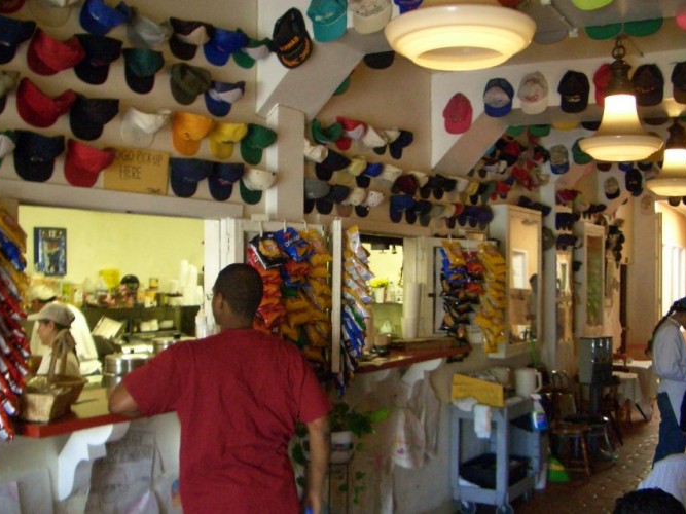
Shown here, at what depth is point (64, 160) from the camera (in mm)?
2936

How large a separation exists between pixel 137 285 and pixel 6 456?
362 cm

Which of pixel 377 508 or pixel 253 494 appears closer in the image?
pixel 253 494

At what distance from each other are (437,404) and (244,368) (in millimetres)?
3199

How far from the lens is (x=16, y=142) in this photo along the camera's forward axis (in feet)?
8.99

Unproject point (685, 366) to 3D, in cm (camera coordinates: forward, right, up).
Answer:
(493, 227, -73)

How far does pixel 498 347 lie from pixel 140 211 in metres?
3.42

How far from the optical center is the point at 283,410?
241cm

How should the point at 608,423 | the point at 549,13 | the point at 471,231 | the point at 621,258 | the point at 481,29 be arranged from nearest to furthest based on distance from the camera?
the point at 481,29 < the point at 549,13 < the point at 471,231 < the point at 608,423 < the point at 621,258

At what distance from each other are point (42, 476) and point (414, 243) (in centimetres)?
307

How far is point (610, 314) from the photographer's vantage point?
9.65 metres

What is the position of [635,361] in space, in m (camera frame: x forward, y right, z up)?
(9.30, 3.66, -1.31)

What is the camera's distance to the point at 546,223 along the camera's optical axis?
23.5ft

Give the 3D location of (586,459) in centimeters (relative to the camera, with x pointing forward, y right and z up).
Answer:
(650, 214, -177)

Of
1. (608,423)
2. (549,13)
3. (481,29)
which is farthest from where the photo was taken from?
(608,423)

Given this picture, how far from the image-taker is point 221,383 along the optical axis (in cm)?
230

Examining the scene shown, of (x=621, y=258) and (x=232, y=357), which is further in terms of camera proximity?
(x=621, y=258)

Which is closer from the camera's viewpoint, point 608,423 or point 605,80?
point 605,80

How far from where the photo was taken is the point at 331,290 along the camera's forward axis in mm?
3973

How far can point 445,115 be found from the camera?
523cm

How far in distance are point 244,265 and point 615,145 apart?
2084 millimetres

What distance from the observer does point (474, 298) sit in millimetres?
5391

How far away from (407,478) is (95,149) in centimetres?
313
